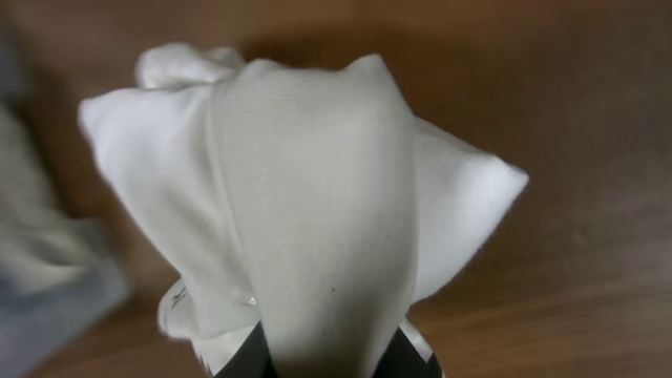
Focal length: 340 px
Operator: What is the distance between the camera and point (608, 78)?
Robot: Roughly 144 millimeters.
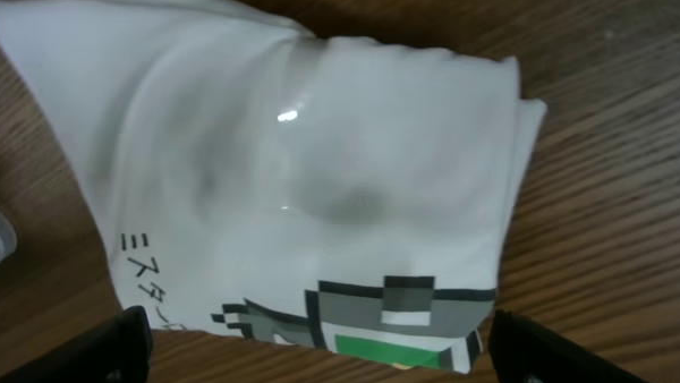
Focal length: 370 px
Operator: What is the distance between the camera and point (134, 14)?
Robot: Roughly 120 millimeters.
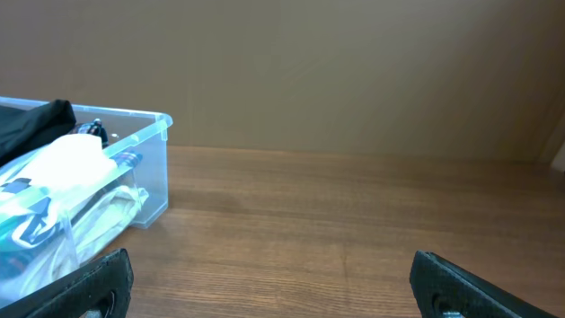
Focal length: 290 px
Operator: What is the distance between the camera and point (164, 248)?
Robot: Roughly 361 millimeters.
